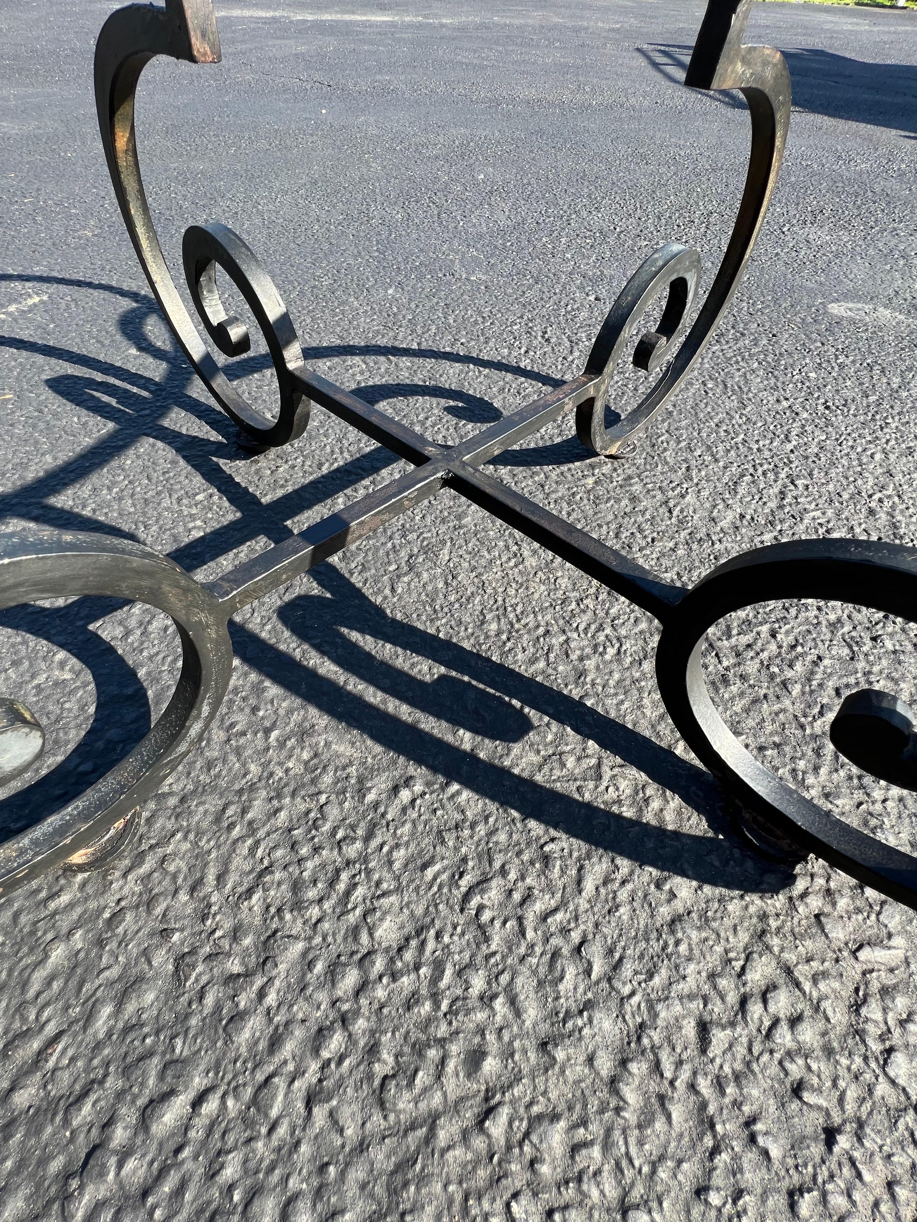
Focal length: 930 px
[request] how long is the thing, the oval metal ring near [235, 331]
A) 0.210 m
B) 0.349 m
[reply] A) 0.210 m
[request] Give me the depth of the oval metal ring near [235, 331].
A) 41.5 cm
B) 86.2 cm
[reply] B) 86.2 cm
